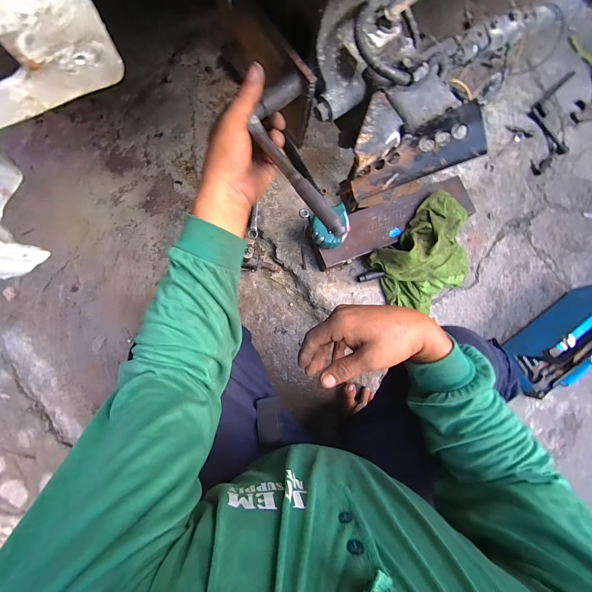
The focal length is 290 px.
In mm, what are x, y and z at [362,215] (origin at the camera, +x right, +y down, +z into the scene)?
(167, -205, 730)

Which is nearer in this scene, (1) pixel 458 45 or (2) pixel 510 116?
(1) pixel 458 45

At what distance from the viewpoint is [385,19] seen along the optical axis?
29.5cm

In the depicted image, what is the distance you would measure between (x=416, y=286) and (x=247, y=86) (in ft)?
1.979

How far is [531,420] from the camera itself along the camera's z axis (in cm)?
80.7

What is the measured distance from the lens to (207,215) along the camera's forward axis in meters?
0.304

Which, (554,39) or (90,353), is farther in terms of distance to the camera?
(554,39)

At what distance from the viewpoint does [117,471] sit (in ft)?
0.661

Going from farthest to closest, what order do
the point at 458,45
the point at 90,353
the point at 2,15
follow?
the point at 90,353
the point at 458,45
the point at 2,15

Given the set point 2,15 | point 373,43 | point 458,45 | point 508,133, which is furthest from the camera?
point 508,133

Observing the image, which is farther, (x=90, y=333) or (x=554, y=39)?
(x=554, y=39)

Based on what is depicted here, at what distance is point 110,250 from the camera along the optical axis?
0.736m

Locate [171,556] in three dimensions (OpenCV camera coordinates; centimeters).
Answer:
(-7.5, 15.6, 16.9)

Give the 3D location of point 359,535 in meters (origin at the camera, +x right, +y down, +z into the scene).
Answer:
(0.049, 0.188, 0.226)

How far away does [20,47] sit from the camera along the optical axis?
0.175m

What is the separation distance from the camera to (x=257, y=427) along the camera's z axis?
1.403ft

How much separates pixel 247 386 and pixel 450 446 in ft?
0.888

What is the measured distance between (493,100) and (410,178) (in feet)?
2.925

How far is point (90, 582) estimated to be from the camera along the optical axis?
0.142 m

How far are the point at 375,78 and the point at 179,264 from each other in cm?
29.1

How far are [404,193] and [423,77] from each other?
0.449 metres

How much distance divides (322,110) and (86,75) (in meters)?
0.220

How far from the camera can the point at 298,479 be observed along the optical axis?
300 millimetres
